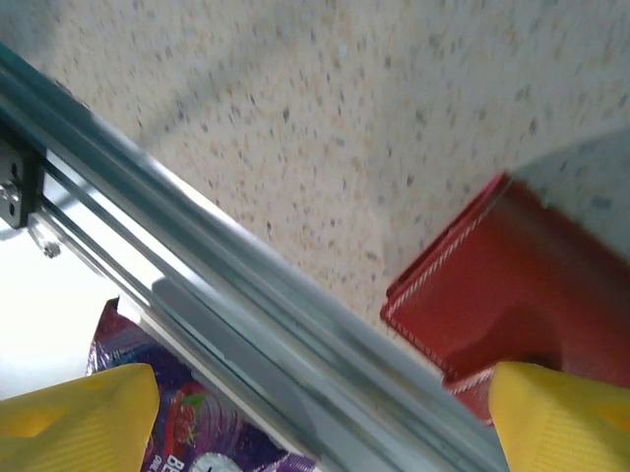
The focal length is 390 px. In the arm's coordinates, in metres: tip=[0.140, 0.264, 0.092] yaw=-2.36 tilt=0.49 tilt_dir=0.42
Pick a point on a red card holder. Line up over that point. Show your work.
Red card holder: pixel (515, 284)
Where the gripper would land: (397, 284)
Error right in the picture ≈ 0.040 m
Error up in the picture ≈ 0.009 m
Picture right, in the arm's axes = (cos(yaw), sin(yaw)) = (cos(-2.36), sin(-2.36)) = (-0.710, -0.704)
Picture up, in the arm's axes = (-sin(yaw), cos(yaw)) = (0.704, -0.710)
Move = error right · picture right + error up · picture up = 0.040 · (-0.710, -0.704) + 0.009 · (0.704, -0.710) = (-0.022, -0.035) m
Goal = tip + move = (0.140, 0.264) + (-0.022, -0.035) = (0.118, 0.229) m
Length of the move = √((-0.022)² + (-0.035)²) = 0.041 m
Lined up before moving (within 0.02 m)? 0.041 ≥ 0.02, so no
